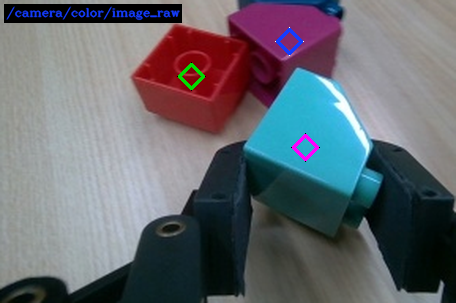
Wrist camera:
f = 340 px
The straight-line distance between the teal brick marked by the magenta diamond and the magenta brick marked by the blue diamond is 2.2 inches.
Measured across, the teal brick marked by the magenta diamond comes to 1.2 inches.
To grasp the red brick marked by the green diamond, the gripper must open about 1.5 inches.
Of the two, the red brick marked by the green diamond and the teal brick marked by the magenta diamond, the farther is the red brick.
